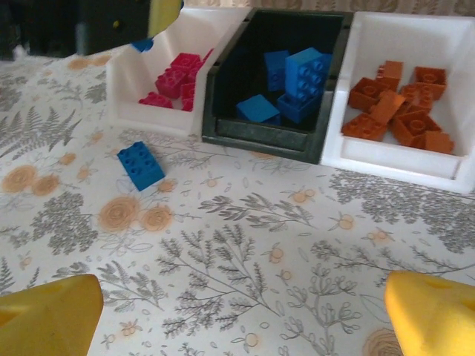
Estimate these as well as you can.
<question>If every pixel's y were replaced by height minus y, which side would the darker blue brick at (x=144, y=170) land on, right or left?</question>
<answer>Left</answer>
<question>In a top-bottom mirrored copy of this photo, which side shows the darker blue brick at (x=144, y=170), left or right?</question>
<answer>Left</answer>
